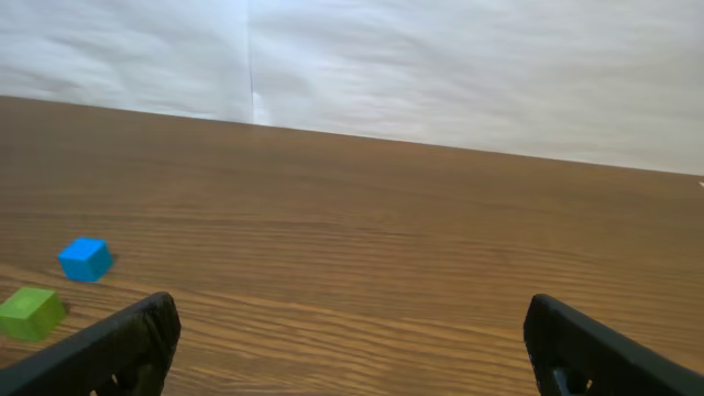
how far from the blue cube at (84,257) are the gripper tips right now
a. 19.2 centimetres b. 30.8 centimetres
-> b
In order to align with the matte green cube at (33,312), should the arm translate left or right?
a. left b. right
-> a
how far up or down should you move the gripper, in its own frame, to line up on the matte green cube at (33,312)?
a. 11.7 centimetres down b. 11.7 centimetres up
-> a
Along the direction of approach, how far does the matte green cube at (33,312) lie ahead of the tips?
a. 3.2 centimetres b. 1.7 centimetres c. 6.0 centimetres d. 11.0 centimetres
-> d
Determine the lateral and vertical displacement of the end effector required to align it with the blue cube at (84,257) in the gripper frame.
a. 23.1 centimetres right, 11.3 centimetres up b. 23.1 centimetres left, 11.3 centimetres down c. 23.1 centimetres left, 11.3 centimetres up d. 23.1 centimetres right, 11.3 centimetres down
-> b
